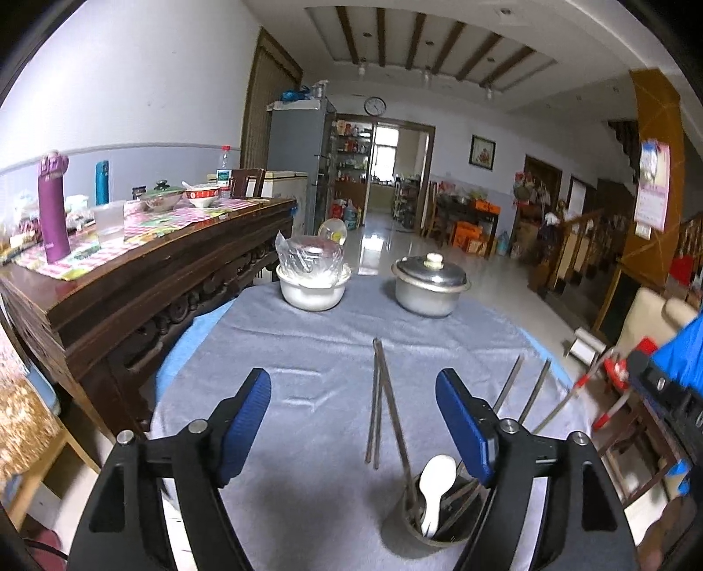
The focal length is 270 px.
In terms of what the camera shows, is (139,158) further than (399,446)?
Yes

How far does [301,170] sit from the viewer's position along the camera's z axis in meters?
2.756

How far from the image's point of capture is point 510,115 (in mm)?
3407

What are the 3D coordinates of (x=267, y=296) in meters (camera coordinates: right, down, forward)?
(-0.217, -0.012, 0.677)

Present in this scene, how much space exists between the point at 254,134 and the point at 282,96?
591 millimetres

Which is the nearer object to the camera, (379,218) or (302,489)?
(302,489)

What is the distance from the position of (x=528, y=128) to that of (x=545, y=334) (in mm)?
4162

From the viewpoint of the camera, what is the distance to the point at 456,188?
423.0 centimetres

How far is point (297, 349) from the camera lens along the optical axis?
0.502 metres

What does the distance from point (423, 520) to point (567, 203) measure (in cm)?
616.1

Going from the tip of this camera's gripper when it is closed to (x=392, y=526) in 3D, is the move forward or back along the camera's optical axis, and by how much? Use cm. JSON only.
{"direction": "forward", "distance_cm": 9.3}

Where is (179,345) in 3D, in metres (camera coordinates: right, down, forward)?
(-0.332, 0.087, 0.443)

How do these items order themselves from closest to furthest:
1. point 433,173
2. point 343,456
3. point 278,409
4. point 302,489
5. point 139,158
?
point 302,489, point 343,456, point 278,409, point 139,158, point 433,173

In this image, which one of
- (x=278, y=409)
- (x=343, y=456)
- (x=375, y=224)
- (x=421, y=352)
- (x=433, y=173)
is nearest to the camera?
(x=343, y=456)

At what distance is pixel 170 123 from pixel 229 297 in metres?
1.498

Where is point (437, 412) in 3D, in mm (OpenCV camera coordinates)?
(140, 180, 395)

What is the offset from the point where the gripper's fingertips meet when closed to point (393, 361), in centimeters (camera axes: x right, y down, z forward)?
(8.3, 8.1, 37.5)

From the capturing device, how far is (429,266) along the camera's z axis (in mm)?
673

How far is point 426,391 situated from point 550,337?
2.135 metres

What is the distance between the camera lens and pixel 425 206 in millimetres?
4467

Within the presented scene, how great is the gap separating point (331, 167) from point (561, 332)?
3497 millimetres

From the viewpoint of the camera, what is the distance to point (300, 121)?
2.503 m

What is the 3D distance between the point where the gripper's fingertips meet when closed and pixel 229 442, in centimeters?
7.3

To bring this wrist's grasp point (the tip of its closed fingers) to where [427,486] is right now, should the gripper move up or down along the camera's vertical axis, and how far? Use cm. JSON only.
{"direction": "down", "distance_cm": 12.7}

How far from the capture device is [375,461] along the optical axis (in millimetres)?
309

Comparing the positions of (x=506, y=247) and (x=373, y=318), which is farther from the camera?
(x=506, y=247)

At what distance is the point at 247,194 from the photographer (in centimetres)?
137.3
